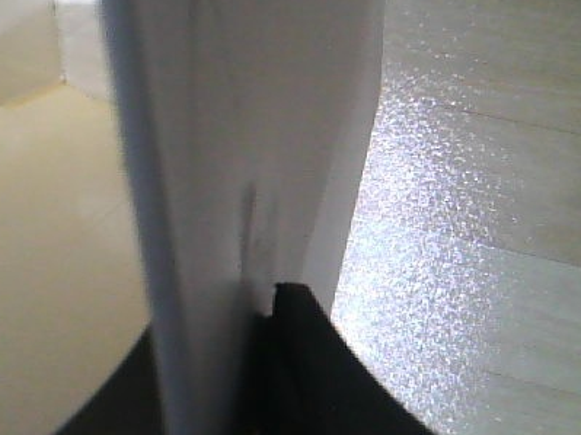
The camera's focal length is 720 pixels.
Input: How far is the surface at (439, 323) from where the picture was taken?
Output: 72.8 centimeters.
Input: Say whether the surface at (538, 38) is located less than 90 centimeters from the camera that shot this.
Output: Yes.
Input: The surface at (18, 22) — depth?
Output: 52.0 centimeters.
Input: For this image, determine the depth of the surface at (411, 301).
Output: 72.0 centimeters.
